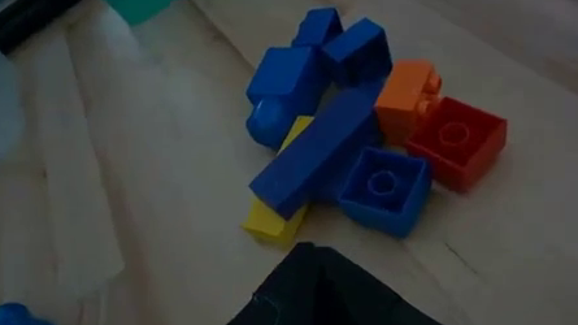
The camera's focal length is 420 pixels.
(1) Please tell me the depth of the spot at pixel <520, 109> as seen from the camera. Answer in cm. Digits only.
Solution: 21.5
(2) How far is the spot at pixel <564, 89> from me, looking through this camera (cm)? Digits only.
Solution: 21.3
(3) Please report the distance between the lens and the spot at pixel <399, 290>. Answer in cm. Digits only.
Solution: 18.4
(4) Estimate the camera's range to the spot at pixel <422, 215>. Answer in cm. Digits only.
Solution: 20.1
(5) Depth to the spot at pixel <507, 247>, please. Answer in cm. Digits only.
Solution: 17.9
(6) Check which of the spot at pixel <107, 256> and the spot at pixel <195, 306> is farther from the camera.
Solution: spot at pixel <107, 256>
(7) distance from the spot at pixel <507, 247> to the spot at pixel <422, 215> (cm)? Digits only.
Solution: 3.8
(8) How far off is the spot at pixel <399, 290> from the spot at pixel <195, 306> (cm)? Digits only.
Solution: 10.5
